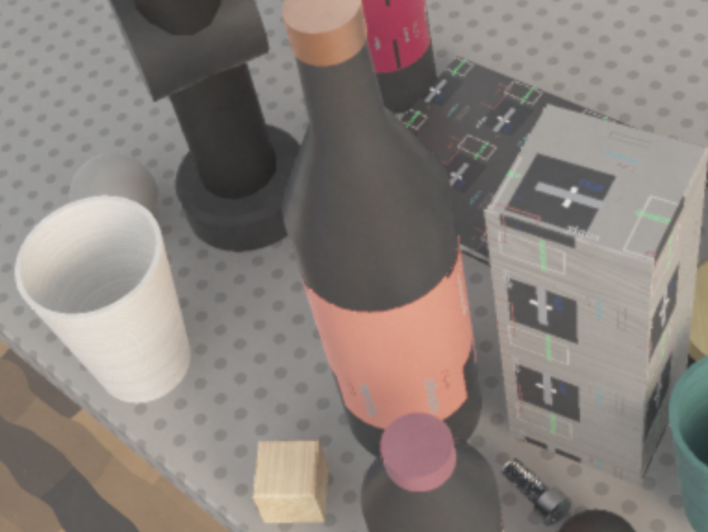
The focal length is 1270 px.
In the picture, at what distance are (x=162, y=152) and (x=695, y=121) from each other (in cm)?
34.9

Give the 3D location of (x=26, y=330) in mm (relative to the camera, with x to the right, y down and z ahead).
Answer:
(-205, 41, 787)

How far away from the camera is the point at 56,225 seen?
697mm

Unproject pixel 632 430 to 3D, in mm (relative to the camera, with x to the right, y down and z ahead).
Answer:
(135, 80, 622)

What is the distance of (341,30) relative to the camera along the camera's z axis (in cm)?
46.7

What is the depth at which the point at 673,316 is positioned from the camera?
59.2 centimetres

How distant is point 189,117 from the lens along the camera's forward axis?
0.722 metres

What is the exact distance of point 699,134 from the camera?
0.796 m

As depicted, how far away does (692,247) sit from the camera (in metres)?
0.578

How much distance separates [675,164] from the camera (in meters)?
0.534

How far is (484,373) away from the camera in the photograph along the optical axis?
2.360 ft
